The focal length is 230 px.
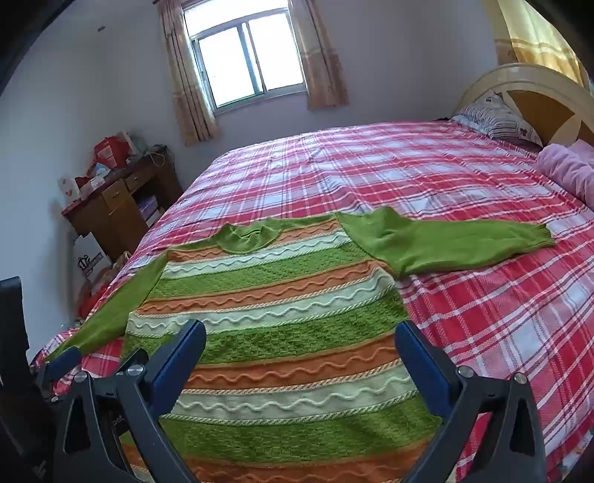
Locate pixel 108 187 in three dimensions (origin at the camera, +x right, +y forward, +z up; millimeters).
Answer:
(-1302, 1110, 467)

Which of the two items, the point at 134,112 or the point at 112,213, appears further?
the point at 134,112

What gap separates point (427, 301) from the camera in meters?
0.220

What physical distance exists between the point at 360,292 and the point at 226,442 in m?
0.215

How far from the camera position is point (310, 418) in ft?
0.529

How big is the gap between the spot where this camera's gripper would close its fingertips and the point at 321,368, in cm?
9.7

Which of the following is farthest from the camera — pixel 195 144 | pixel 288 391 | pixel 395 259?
pixel 195 144

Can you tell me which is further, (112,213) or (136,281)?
(112,213)

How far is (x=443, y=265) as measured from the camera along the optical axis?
248 mm

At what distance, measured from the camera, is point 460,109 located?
1.026 meters

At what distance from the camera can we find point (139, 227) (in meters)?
1.419

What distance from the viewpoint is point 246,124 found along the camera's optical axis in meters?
1.782

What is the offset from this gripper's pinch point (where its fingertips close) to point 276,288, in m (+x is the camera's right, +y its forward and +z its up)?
(-0.030, 0.160, -0.006)

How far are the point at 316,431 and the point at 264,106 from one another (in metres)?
2.153

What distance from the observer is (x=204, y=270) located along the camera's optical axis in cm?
34.9

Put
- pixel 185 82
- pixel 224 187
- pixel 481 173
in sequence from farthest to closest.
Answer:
pixel 185 82 > pixel 224 187 > pixel 481 173

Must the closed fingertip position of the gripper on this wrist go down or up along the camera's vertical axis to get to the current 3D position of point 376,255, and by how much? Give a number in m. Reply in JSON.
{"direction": "up", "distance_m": 0.036}

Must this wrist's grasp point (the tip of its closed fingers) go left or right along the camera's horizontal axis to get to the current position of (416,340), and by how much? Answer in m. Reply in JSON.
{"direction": "right", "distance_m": 0.053}

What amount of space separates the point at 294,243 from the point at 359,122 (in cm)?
189.3

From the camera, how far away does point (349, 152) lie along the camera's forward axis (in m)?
0.708

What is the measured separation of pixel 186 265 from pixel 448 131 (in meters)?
1.244

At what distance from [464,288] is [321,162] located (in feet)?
1.883

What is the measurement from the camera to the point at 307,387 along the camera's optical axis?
7.24 inches

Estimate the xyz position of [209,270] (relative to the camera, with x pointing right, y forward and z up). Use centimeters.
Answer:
(-14.4, 34.7, -2.4)

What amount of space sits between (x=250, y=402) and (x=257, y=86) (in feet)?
7.288

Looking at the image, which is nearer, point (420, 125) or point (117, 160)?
point (420, 125)

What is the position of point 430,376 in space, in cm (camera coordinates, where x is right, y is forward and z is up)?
(5.2, 7.1, -4.9)
